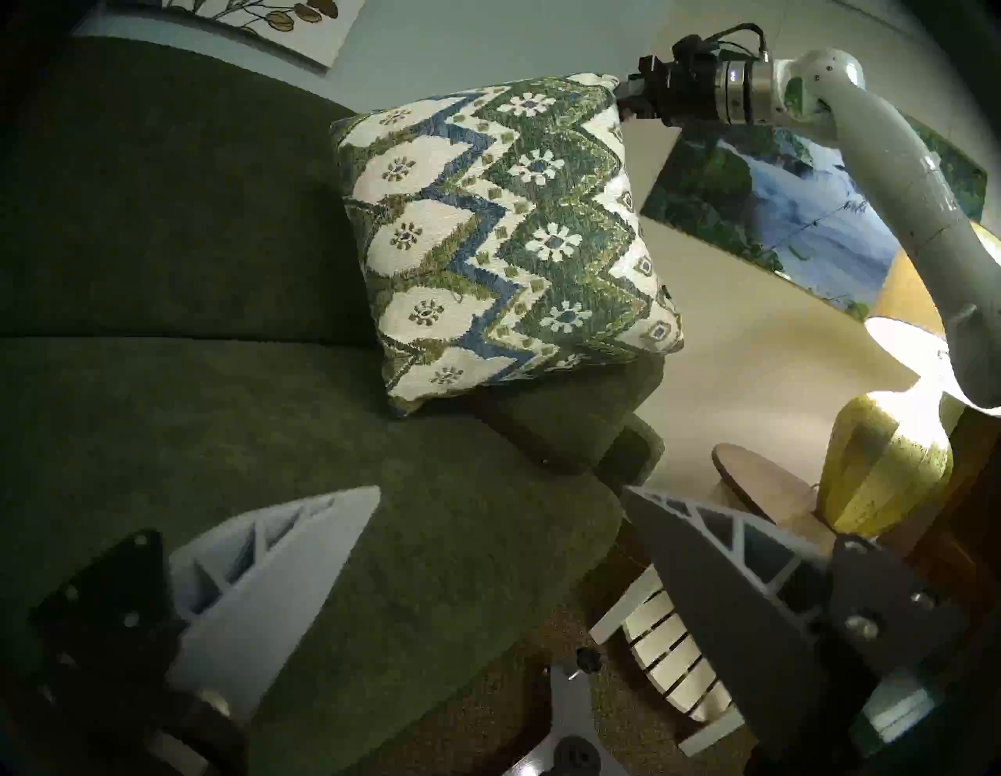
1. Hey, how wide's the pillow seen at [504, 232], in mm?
Close to 347 mm.
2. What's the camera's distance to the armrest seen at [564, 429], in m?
Depth: 0.559 m.
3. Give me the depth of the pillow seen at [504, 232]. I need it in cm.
About 43.4 cm from the camera.
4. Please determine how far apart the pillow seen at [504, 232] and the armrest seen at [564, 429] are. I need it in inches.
The distance is about 11.3 in.
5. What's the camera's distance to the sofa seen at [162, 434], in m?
The sofa seen at [162, 434] sits about 0.333 m away.
